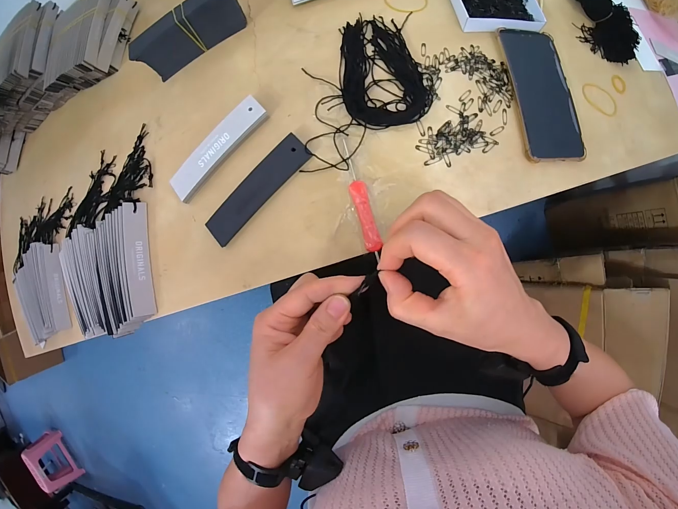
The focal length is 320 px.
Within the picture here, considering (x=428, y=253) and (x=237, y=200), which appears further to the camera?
(x=237, y=200)

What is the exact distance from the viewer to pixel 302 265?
0.299 meters

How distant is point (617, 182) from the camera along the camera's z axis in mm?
633

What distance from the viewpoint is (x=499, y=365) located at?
0.252 meters

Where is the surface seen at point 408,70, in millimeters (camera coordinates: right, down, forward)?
(64, -186, 273)

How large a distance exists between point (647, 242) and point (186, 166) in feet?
3.187

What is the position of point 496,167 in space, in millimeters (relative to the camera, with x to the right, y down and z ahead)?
(151, -85, 270)

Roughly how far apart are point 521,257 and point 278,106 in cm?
96.6

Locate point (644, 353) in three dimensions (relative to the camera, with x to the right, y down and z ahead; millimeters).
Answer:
(684, 245, 436)

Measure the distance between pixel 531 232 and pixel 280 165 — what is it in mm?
984

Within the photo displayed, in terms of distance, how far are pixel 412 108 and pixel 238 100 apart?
0.622 ft

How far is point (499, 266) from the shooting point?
0.566ft

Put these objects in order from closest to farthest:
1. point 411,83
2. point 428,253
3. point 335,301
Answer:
point 428,253 < point 335,301 < point 411,83

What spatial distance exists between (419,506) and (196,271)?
30.0 centimetres

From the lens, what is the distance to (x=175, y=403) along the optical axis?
3.903 ft

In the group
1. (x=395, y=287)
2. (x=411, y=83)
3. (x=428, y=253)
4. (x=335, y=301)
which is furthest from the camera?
(x=411, y=83)

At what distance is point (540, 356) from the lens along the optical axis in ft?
0.652

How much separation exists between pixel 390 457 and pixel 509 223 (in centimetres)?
97.6

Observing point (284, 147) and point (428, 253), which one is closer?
point (428, 253)

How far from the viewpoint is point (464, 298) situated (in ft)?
0.584

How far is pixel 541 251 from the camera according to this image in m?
0.934

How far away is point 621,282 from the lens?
0.521 meters

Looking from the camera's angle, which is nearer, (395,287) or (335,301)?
(395,287)
